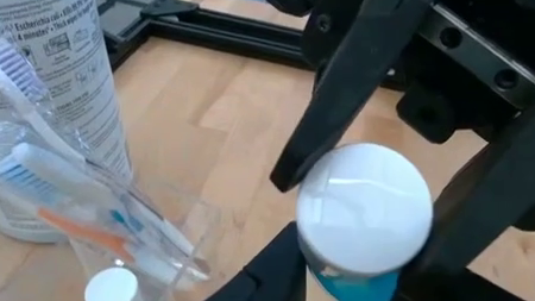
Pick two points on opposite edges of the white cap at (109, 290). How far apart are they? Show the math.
Real span ≈ 2.4 cm
Opposite edges: (85, 290), (140, 290)
Apparent span = 140 − 85 = 55 px
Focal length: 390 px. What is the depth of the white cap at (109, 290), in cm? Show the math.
Distance from the camera = focal length × real span ÷ apparent span = 390 × 2.4 ÷ 55 = 17.0 cm
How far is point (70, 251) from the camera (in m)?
0.28
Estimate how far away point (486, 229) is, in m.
0.07
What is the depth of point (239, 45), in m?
0.51
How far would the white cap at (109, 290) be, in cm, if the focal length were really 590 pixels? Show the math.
Distance from the camera = focal length × real span ÷ apparent span = 590 × 2.4 ÷ 55 = 25.7 cm
